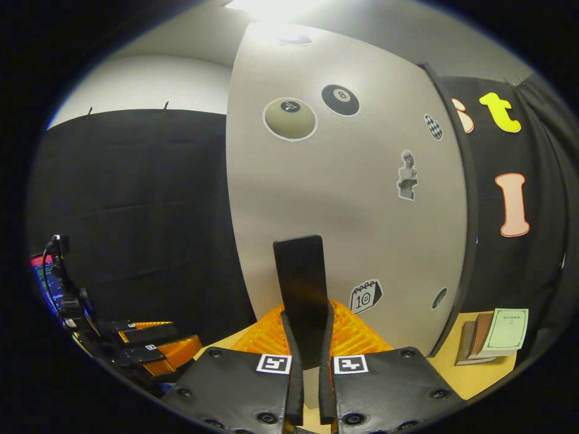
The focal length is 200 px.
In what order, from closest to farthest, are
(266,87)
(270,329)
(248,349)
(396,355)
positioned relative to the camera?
(396,355) < (248,349) < (270,329) < (266,87)

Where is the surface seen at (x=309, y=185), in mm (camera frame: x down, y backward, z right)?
(-30, -156, 16)

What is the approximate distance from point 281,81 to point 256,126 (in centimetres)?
6.9

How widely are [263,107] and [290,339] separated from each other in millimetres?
196

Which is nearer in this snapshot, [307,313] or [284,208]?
[307,313]

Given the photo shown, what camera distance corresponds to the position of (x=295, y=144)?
152 mm

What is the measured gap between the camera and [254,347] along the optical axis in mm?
81

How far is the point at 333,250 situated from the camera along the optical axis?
6.42 inches

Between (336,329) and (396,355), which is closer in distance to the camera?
(396,355)

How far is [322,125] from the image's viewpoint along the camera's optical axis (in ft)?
0.523

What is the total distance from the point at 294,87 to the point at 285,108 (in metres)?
0.035

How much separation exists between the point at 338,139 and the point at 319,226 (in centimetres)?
9.5

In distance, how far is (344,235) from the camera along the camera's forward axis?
16.8cm

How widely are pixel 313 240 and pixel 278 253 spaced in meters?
0.024

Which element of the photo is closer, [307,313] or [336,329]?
[336,329]

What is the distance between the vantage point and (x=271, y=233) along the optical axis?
14.6cm

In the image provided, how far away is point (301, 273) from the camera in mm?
117

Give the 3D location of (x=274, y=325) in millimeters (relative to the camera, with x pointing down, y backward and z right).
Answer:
(78, -105, -12)

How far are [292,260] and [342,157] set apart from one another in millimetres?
116

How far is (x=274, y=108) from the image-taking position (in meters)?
0.146

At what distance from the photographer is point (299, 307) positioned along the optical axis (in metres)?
0.116

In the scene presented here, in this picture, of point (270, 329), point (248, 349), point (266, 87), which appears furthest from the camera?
point (266, 87)

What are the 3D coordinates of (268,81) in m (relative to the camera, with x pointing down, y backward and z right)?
(-0.148, -0.142, -0.025)
